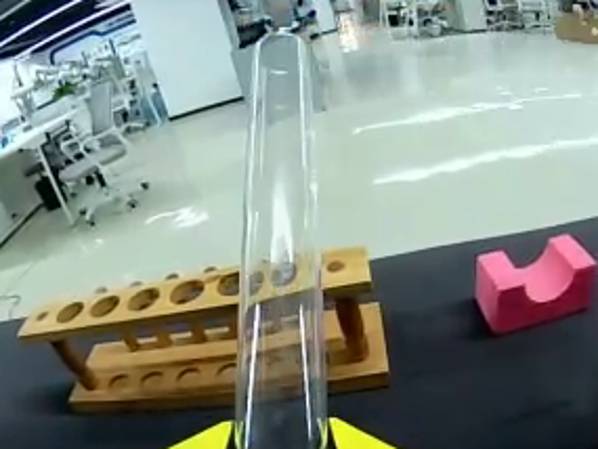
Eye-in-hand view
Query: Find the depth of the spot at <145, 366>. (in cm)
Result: roughly 30.5cm
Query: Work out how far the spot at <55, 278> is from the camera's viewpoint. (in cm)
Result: roughly 230.1cm
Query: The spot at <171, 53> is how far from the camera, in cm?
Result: roughly 466.6cm
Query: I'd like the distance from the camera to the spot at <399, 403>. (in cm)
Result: roughly 24.3cm
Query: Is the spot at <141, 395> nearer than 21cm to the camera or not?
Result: no
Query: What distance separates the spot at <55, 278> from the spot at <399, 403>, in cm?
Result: roughly 254.0cm
